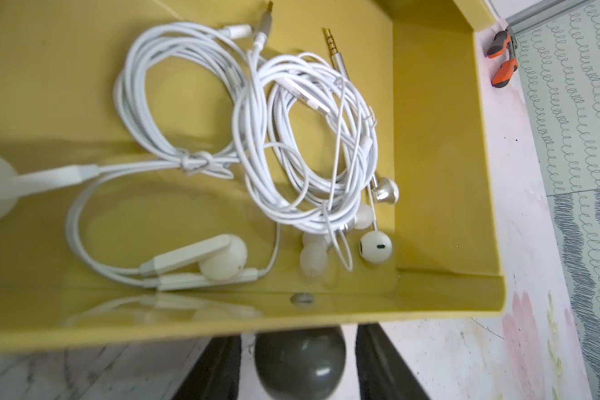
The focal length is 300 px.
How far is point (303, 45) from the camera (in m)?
0.160
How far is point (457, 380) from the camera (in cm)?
20.6
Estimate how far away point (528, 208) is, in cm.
41.8
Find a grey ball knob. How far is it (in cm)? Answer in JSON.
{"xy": [300, 359], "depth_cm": 8.1}
